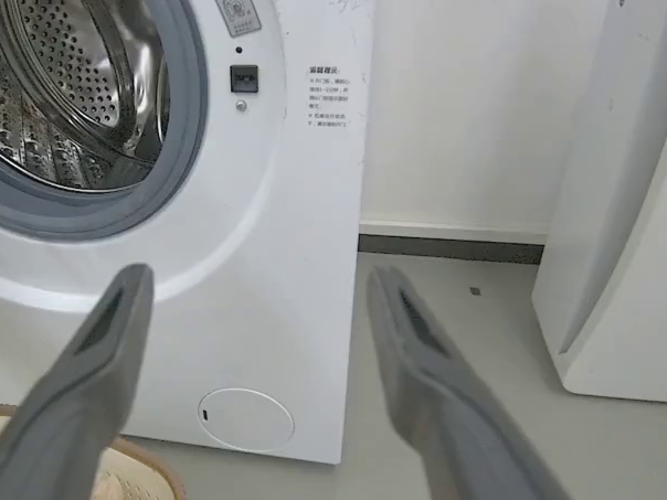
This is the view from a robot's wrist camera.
Tell me if point <627, 146> is farther away than point <576, 392>. True or false?
false
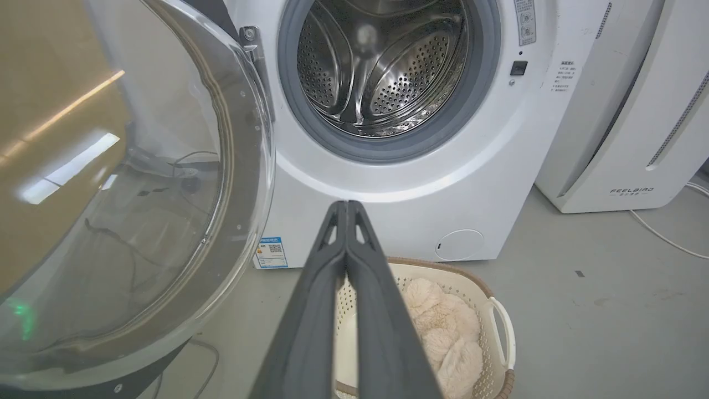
Tell me if point <512, 379> is farther away than point <370, 18>. True or false?
false
